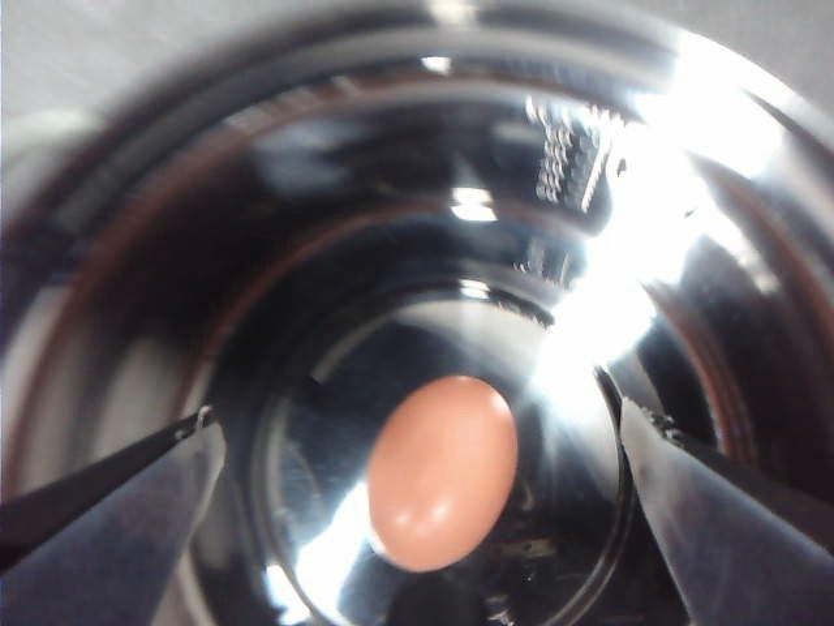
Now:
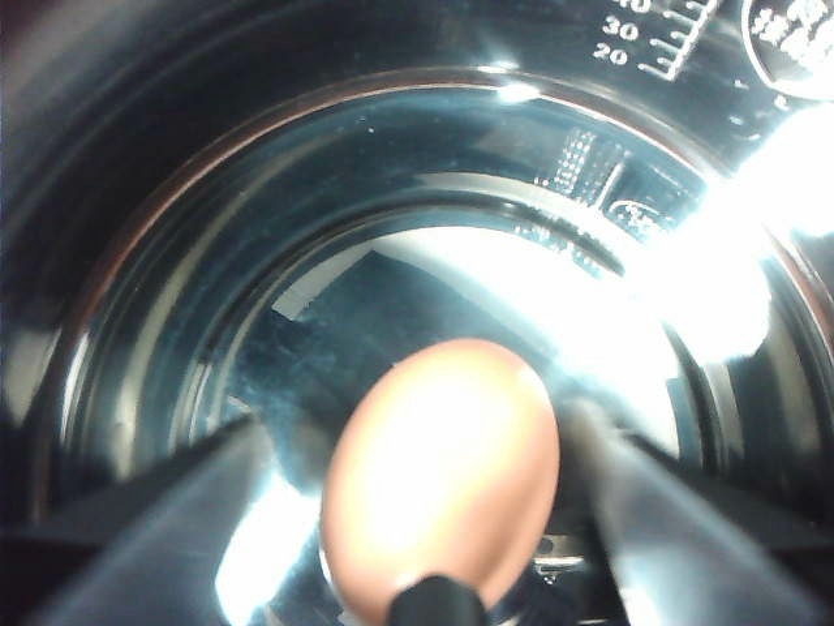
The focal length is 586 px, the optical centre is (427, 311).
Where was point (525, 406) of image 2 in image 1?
[497, 416]
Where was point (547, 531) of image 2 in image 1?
[524, 515]
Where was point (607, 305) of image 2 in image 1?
[565, 358]
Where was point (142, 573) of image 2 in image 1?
on the gripper
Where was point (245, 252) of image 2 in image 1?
[314, 325]
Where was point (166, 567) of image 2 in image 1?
on the gripper
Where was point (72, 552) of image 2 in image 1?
on the gripper
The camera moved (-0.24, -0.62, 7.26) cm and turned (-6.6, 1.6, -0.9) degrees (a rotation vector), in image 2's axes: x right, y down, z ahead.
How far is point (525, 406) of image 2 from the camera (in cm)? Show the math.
Match in image 1: (497, 416)
Lens distortion: small
Corrected for the turn = (497, 416) rotated by (6.6, -1.6, 0.9) degrees = (478, 348)
Parallax in y = 348 − 406 = -58 px
Pixels from centre = 348 − 311 = 37 px
Depth = (focal length × move down − pixels from centre × move ahead) / parallax = (586 × (-0.62) − 37 × 7.26) / (-58) = (-363.32 − 268.62) / (-58) = -631.94 / (-58) = 10.9 cm
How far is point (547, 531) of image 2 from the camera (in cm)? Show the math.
Match in image 1: (524, 515)
Lens distortion: small
Corrected for the turn = (524, 515) rotated by (6.6, -1.6, 0.9) degrees = (502, 443)
Parallax in y = 443 − 531 = -88 px
Pixels from centre = 443 − 311 = 132 px
Depth = (focal length × move down − pixels from centre × move ahead) / parallax = (586 × (-0.62) − 132 × 7.26) / (-88) = (-363.32 − 958.32) / (-88) = -1321.64 / (-88) = 15.0 cm
